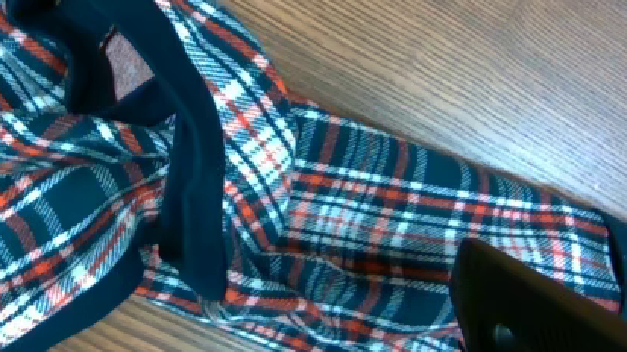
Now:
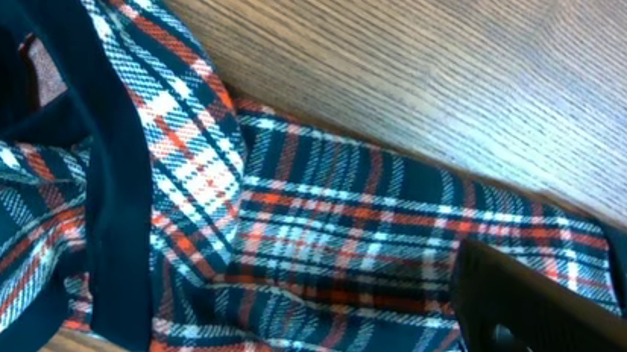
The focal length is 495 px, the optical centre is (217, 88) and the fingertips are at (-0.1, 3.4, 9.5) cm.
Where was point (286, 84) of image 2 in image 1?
[290, 65]
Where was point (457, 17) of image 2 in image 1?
[438, 7]
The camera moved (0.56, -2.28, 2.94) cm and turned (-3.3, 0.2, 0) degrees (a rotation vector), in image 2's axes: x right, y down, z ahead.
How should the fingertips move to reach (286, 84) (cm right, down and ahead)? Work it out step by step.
Same point in image 1: (290, 65)
Lens distortion: small
Corrected for the turn = (290, 65) rotated by (3.3, -0.2, 0) degrees = (289, 36)
Parallax in y = 36 - 84 = -48 px
Pixels from centre = 36 - 88 = -52 px
Depth = (focal length * move down - pixels from centre * move ahead) / parallax = (495 * (-2.28) - (-52) * 2.94) / (-48) = (-1128.6 - (-152.88)) / (-48) = -975.72 / (-48) = 20.3 cm
Right of the camera = (x - centre x) * depth / focal length = (286 - 217) * 20.3 / 495 = 2.8 cm
Down from the camera = (y - centre y) * depth / focal length = (84 - 88) * 20.3 / 495 = -0.2 cm
From the fingertips = (right, down, depth) - fingertips = (2.8, -0.2, 20.3) - (-0.1, 3.4, 9.5) = (2.9, -3.6, 10.8) cm
Between the fingers? no
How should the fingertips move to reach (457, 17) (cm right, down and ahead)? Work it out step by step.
Same point in image 1: (438, 7)
Lens distortion: small
Corrected for the turn = (438, 7) rotated by (3.3, -0.2, 0) degrees = (438, -22)
Parallax in y = -22 - 17 = -39 px
Pixels from centre = -22 - 88 = -110 px
Depth = (focal length * move down - pixels from centre * move ahead) / parallax = (495 * (-2.28) - (-110) * 2.94) / (-39) = (-1128.6 - (-323.4)) / (-39) = -805.2 / (-39) = 20.6 cm
Right of the camera = (x - centre x) * depth / focal length = (457 - 217) * 20.6 / 495 = 10.0 cm
Down from the camera = (y - centre y) * depth / focal length = (17 - 88) * 20.6 / 495 = -3.0 cm
From the fingertips = (right, down, depth) - fingertips = (10.0, -3.0, 20.6) - (-0.1, 3.4, 9.5) = (10.1, -6.4, 11.1) cm
Between the fingers? no
